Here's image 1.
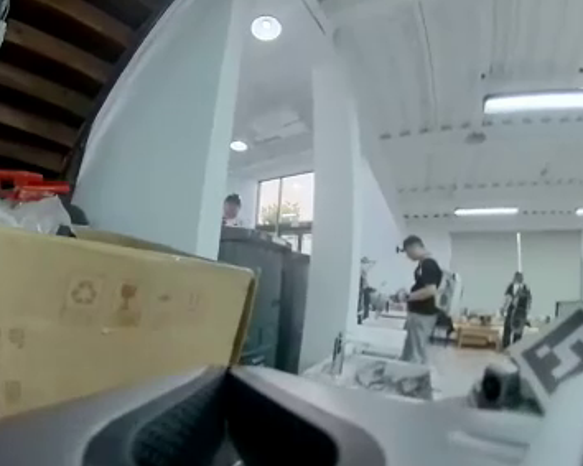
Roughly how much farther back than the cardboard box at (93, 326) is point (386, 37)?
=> 1.48 meters.
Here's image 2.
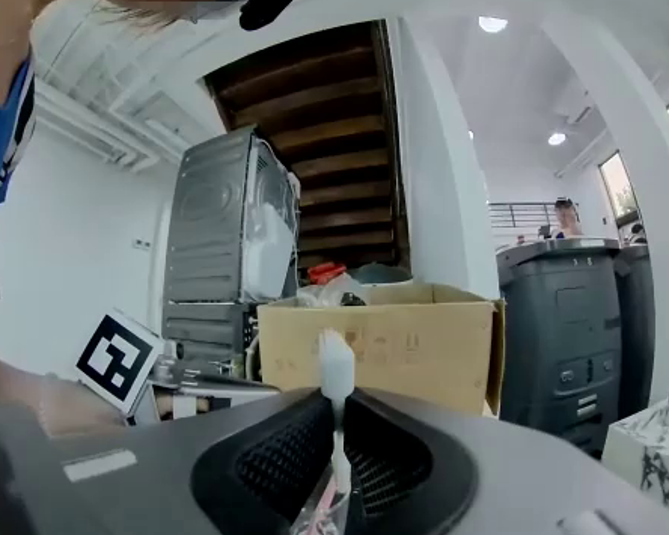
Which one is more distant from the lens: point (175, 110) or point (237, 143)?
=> Point (175, 110).
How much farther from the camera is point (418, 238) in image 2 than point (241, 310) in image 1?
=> 1.23 meters.
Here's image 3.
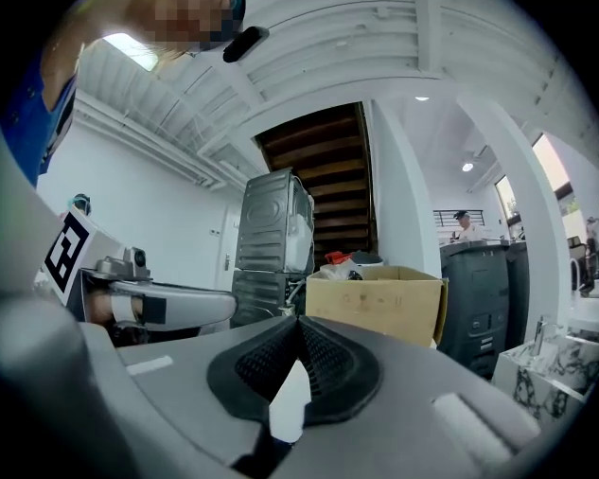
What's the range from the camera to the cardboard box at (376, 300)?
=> 0.44 meters.
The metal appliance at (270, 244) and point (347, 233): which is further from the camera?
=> Point (347, 233).
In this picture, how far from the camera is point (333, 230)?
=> 2.47 meters.
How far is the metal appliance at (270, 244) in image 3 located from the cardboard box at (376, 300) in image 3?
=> 0.78 meters.
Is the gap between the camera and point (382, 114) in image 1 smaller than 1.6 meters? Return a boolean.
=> False
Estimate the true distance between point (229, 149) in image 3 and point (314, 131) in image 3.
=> 1.24 meters.
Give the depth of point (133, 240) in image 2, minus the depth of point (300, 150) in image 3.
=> 0.29 meters.
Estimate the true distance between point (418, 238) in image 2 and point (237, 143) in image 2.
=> 1.42 meters.
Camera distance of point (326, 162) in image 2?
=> 1.85 meters.
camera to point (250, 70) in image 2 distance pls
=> 1.34 meters.
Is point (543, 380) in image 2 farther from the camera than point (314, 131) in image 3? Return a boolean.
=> False
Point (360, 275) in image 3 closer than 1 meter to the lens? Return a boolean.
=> True
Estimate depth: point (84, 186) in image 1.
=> 1.47 meters.
